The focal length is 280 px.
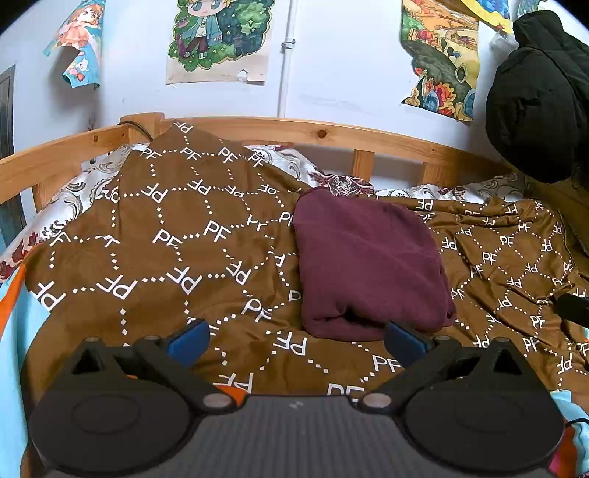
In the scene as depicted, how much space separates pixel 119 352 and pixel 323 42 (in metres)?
0.72

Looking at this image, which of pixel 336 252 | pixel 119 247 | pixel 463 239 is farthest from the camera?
pixel 463 239

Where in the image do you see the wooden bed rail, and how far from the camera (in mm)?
(320, 134), 572 mm

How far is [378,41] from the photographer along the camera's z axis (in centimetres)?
50.9

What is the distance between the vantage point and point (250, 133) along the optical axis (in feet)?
1.84

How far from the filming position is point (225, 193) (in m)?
0.41

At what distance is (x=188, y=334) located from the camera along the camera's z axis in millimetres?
111

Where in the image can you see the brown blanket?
[176, 235]

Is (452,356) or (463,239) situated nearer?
(452,356)

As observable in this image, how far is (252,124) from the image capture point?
55.4 centimetres

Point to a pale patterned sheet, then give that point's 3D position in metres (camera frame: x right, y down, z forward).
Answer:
(331, 180), at (0.078, -0.165, 0.587)

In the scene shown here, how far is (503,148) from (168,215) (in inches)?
24.40

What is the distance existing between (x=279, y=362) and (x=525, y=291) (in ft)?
1.38

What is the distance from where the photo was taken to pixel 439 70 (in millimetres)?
537

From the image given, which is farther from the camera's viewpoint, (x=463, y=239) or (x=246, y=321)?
(x=463, y=239)

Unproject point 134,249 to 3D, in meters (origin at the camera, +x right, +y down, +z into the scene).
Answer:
(-0.173, -0.006, 0.254)

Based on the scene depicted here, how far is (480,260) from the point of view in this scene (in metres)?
0.41

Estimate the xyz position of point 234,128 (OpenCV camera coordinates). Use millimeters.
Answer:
(-139, -284, 555)

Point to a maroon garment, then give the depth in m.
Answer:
[368,257], 0.318 m

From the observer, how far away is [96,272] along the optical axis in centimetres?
20.4

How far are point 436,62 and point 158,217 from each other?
29.68 inches
